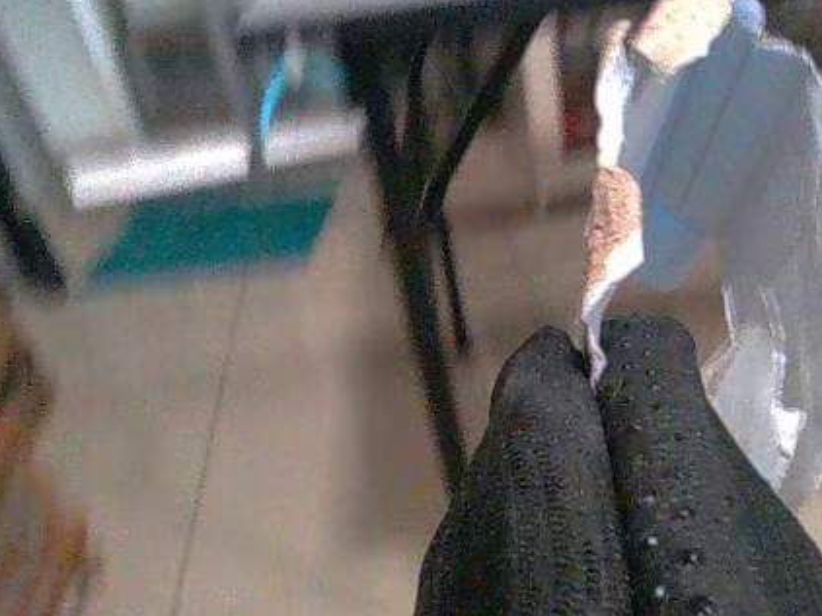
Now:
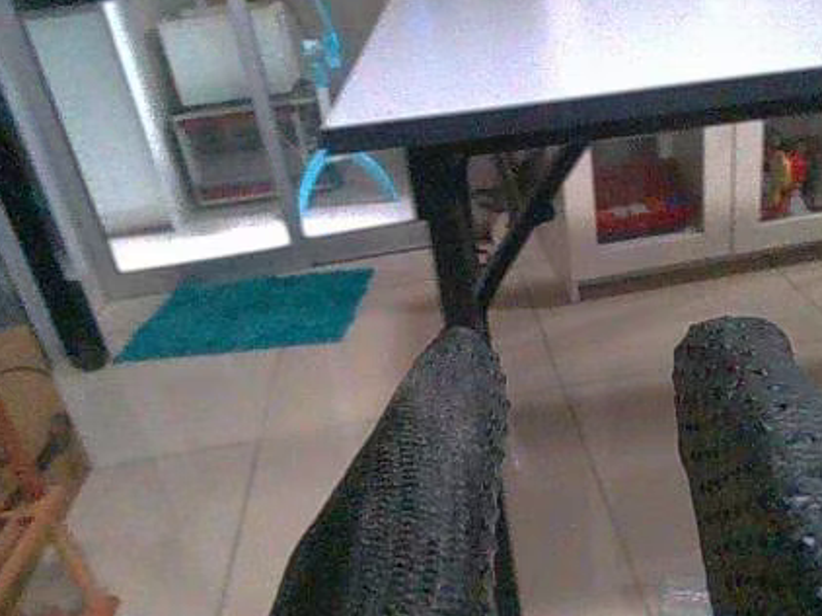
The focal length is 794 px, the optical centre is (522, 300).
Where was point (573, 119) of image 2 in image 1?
[512, 8]
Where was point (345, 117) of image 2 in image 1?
[270, 10]
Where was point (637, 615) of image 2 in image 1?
hidden
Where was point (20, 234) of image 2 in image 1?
out of view
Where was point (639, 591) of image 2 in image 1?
hidden
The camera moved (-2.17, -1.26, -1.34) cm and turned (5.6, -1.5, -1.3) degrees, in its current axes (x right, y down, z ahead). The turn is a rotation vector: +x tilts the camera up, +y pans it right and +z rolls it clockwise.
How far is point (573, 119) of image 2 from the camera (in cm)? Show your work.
Match in image 1: (512, 8)
Lens distortion: small
Corrected for the turn = (512, 8) rotated by (-5.6, 1.5, 1.3) degrees = (538, 93)
Parallax in x = 538 - 573 = -35 px
Pixels from centre = 538 - 522 = 16 px
Depth = (focal length × move right - pixels from centre × move ahead) / parallax = (794 × (-2.17) - 16 × (-1.34)) / (-35) = (-1722.98 - (-21.44)) / (-35) = -1701.54 / (-35) = 48.6 cm
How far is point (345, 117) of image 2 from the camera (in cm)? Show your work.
Match in image 1: (270, 10)
Lens distortion: small
Corrected for the turn = (270, 10) rotated by (-5.6, 1.5, 1.3) degrees = (305, 92)
Parallax in x = 305 - 345 = -40 px
Pixels from centre = 305 - 522 = -217 px
Depth = (focal length × move right - pixels from centre × move ahead) / parallax = (794 × (-2.17) - (-217) × (-1.34)) / (-40) = (-1722.98 - 290.78) / (-40) = -2013.76 / (-40) = 50.3 cm
